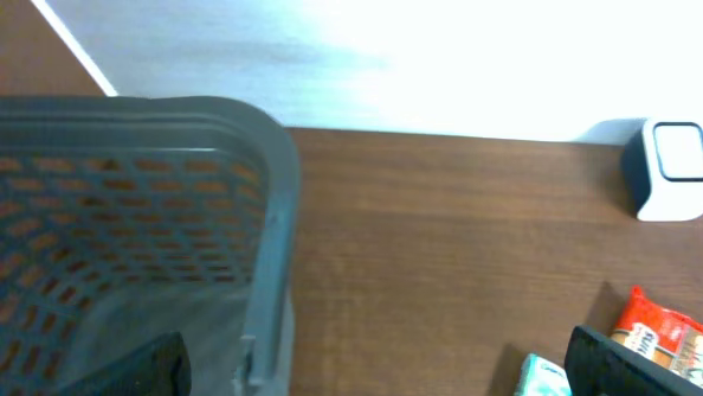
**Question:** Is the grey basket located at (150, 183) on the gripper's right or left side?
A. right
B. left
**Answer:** B

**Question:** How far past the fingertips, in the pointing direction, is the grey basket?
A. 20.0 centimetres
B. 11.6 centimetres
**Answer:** A

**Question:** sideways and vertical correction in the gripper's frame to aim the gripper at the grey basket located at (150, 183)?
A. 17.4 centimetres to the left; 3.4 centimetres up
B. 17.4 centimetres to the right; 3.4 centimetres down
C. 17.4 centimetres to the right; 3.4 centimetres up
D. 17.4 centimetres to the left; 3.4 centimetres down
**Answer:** D

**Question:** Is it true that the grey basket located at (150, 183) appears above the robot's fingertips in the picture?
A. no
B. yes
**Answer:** B

